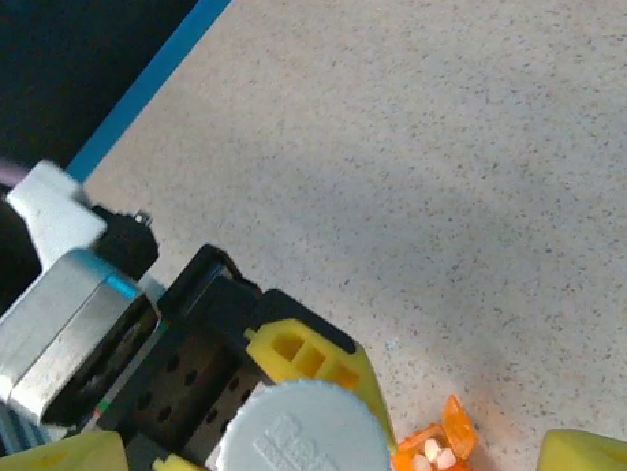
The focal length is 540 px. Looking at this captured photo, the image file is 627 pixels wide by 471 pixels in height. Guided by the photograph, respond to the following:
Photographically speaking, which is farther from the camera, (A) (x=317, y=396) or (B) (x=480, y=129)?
(B) (x=480, y=129)

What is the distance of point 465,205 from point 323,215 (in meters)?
0.121

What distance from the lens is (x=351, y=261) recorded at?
0.425m

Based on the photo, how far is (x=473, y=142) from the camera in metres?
0.416

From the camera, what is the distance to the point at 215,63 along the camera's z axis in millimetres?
635

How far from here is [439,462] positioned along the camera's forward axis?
0.322m

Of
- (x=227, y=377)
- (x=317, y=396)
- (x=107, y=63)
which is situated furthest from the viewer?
(x=107, y=63)

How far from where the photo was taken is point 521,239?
1.197ft

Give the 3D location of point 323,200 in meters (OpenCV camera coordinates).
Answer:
(0.008, -0.030, 0.466)

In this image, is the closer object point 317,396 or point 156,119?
point 317,396

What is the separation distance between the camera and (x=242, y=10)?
65.4 cm

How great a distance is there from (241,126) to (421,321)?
29.8 centimetres

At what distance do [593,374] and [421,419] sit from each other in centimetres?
10.9

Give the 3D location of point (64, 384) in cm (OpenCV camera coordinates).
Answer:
(-6.3, 3.8, 13.5)

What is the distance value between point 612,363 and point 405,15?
36.2 centimetres

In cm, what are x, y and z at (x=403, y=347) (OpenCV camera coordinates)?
(6.4, 7.9, 37.3)

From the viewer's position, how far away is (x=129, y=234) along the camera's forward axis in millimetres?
167

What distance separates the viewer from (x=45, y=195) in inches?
6.25

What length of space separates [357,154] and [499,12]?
0.556ft

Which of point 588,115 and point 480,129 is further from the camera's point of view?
point 480,129

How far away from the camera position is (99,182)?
649mm

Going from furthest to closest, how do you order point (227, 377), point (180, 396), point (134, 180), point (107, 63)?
point (107, 63) > point (134, 180) > point (227, 377) > point (180, 396)

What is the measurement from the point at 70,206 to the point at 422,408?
0.880 ft
